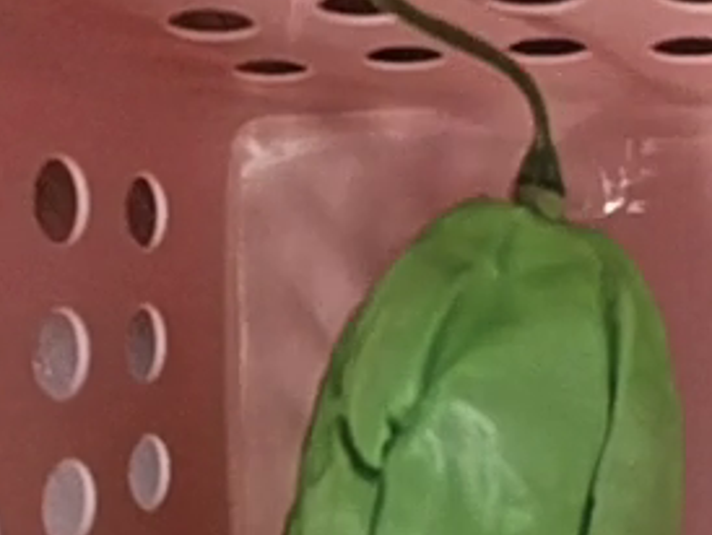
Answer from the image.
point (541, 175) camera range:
8.7cm
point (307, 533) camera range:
7.3cm
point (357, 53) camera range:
9.0cm
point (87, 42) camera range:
8.3cm
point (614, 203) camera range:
10.7cm
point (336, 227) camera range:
11.5cm
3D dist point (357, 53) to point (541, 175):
2.3cm
